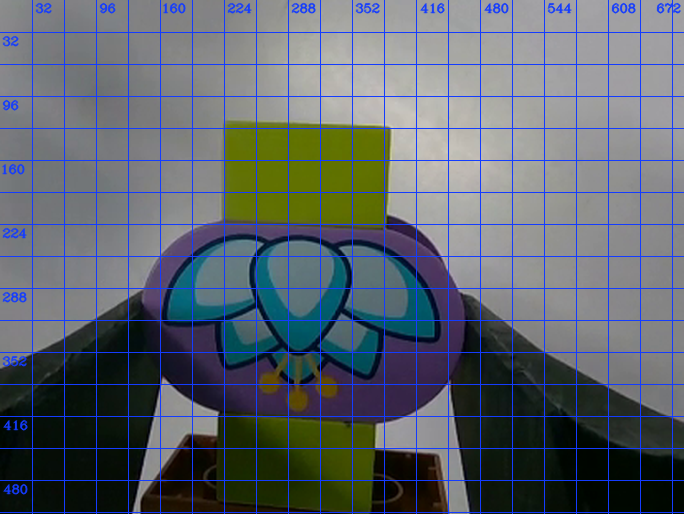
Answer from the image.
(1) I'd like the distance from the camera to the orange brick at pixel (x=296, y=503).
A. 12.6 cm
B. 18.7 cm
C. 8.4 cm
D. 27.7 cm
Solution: A
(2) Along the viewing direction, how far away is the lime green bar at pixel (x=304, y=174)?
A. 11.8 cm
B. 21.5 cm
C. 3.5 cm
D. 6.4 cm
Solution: A
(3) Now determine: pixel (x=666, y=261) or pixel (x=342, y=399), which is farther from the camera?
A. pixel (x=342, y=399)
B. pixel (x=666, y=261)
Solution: B
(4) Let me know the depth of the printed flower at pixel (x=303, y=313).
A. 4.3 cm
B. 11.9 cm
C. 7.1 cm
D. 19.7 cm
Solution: B
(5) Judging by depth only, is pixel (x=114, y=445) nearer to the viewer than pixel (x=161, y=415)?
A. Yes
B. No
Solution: A
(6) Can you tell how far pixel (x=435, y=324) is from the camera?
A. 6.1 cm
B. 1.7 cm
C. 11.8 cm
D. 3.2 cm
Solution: C
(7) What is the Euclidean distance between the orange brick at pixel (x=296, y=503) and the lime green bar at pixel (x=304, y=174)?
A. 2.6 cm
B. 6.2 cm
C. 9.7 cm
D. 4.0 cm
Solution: B
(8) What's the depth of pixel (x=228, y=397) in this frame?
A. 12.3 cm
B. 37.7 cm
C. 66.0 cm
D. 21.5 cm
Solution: A
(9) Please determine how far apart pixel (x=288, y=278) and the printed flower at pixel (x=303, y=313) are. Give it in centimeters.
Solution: 0.7 cm
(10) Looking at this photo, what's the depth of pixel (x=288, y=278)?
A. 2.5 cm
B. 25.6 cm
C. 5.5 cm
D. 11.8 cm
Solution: D
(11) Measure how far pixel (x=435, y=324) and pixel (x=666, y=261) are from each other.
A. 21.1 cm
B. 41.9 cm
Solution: A
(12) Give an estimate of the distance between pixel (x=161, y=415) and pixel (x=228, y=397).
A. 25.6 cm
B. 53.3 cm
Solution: A
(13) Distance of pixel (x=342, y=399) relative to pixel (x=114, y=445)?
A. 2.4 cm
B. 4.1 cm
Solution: B
